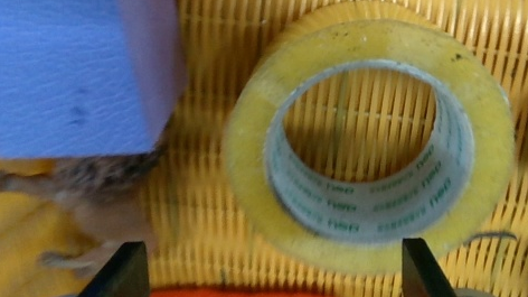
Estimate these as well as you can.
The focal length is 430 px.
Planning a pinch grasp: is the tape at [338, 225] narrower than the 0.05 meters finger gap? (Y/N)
N.
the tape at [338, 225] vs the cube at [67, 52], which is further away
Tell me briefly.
Probably the tape.
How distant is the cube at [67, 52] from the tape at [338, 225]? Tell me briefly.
Close to 0.126 meters.
